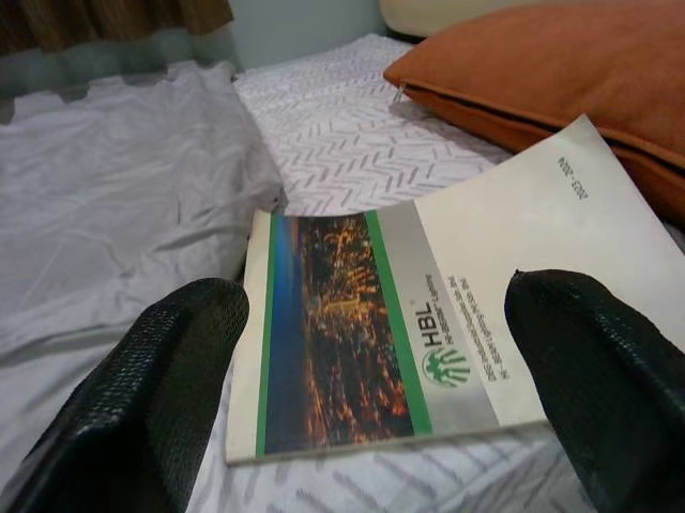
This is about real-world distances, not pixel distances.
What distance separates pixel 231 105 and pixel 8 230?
37.5cm

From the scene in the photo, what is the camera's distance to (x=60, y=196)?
495 millimetres

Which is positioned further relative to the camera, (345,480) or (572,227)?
(572,227)

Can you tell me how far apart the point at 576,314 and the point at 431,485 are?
0.551 feet

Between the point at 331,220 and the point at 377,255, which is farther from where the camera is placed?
the point at 331,220

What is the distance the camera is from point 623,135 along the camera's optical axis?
11.15 inches

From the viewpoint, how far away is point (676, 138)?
0.25 meters

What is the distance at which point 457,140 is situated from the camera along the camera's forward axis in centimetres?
47.4

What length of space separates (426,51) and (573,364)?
0.49m

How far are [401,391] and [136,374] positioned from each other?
0.631 ft

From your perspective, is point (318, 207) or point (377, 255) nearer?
point (377, 255)

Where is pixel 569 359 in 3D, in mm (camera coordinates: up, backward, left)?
(-18, -76, -40)

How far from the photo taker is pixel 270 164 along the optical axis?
0.50 metres

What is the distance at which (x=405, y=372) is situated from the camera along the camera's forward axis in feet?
0.80

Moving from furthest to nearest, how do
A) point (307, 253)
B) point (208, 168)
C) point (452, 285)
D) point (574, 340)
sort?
1. point (208, 168)
2. point (307, 253)
3. point (452, 285)
4. point (574, 340)

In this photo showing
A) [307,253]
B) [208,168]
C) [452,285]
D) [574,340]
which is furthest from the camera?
[208,168]

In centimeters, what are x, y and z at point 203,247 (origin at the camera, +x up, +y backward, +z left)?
(0.6, -29.6, 9.6)

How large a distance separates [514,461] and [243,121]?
556mm

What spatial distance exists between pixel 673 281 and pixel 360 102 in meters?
0.49

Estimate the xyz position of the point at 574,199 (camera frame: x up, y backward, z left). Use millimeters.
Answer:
(41, -303, -164)

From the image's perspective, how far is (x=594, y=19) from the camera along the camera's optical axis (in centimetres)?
35.4

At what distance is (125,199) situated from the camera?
461mm

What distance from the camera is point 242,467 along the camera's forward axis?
215 millimetres
